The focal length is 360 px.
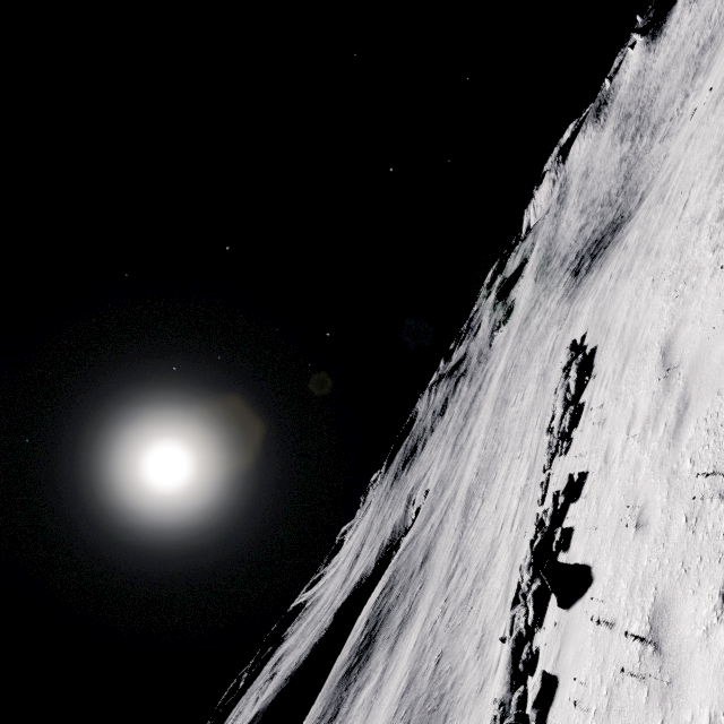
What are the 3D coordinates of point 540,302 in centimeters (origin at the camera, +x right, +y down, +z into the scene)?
(3030, -1010, 6156)

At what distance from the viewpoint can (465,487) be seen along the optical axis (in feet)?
156

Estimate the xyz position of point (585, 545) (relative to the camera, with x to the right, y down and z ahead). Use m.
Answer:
(3.69, 3.03, 5.97)

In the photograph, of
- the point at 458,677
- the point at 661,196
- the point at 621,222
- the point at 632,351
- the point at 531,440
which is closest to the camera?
the point at 632,351

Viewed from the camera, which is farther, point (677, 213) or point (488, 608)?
point (488, 608)

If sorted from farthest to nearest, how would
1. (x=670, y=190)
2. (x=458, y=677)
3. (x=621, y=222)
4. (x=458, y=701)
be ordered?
1. (x=621, y=222)
2. (x=458, y=677)
3. (x=458, y=701)
4. (x=670, y=190)

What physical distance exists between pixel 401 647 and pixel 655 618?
45940mm

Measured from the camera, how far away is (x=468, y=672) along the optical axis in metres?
18.6

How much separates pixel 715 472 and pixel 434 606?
3547cm

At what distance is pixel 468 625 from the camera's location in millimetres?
21766

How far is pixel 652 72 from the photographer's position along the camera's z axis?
67562mm

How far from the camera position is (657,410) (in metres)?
4.85

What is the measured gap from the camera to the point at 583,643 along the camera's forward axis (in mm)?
4555

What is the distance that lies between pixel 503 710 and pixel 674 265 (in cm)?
950

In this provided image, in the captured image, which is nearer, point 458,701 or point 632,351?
point 632,351

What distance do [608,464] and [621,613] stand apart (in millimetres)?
3159

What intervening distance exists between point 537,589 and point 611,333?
24.4ft

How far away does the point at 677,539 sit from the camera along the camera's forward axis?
3.19m

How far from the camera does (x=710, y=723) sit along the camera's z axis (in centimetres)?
209

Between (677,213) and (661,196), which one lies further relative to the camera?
(661,196)

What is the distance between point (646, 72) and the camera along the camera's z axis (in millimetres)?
72938

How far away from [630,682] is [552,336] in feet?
106

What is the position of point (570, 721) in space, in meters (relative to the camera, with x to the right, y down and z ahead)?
(2.36, 4.06, 4.09)
